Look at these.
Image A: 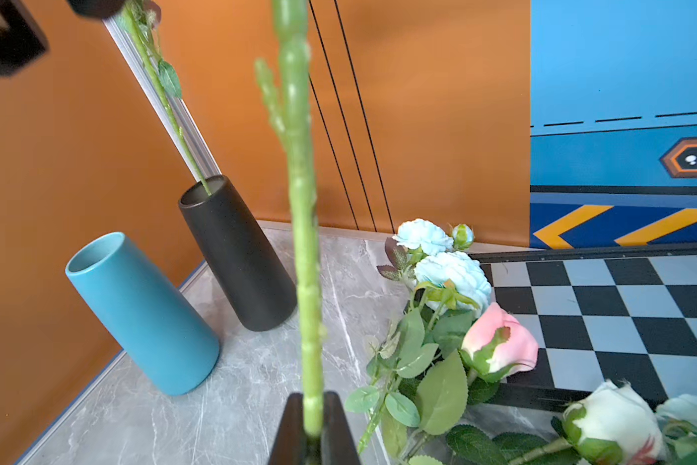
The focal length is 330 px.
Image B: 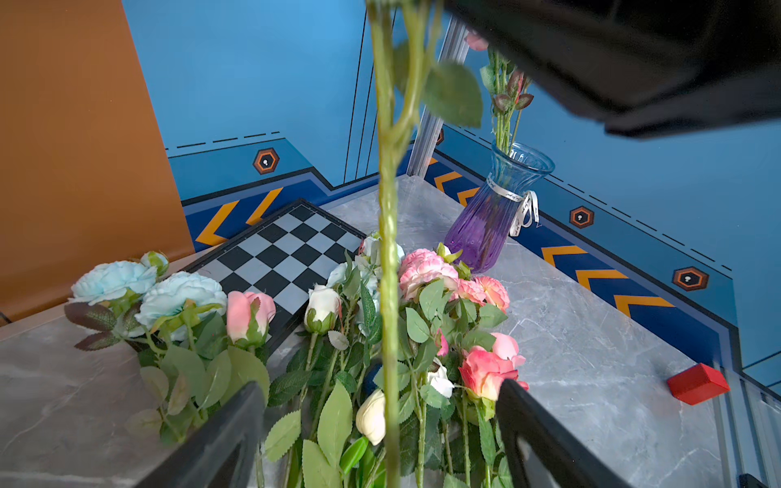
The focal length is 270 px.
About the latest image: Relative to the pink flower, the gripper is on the right.
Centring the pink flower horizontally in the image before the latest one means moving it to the left.
